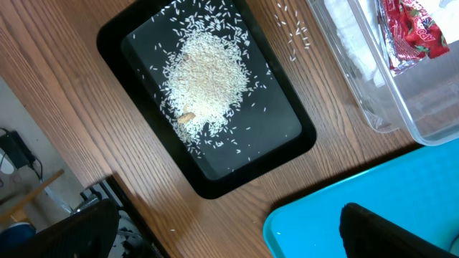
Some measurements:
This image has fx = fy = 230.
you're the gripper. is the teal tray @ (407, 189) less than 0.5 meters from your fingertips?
Yep
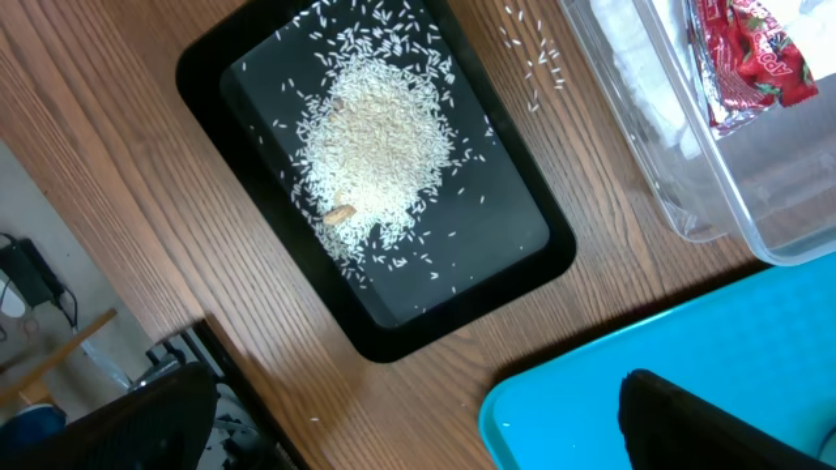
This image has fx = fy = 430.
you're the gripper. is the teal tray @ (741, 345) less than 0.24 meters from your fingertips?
Nope
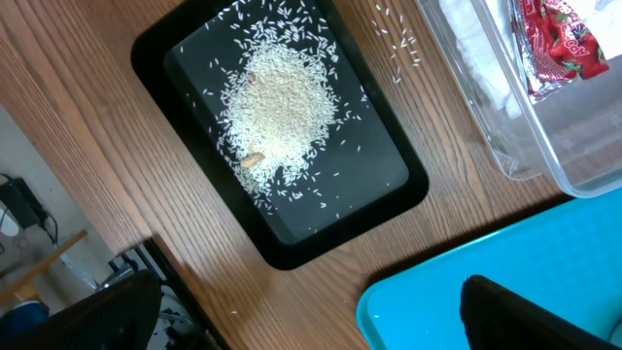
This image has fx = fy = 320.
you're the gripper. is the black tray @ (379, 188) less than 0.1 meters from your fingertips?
Nope
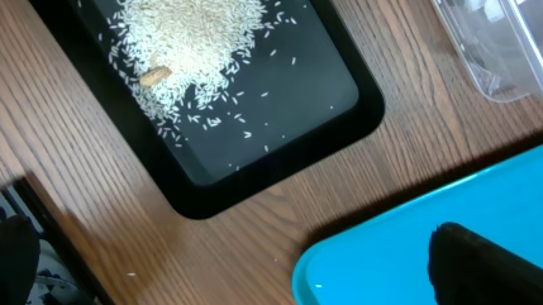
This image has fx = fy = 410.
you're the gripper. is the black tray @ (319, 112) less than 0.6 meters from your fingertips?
Yep
